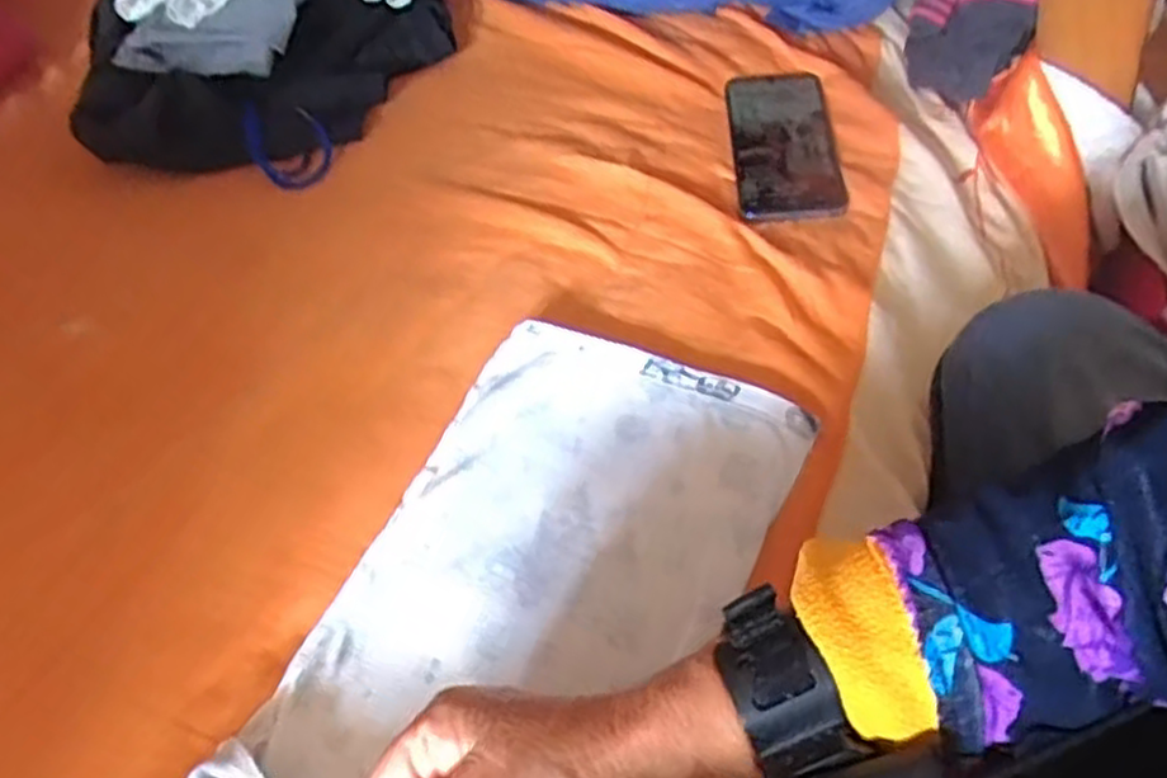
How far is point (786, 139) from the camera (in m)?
0.685
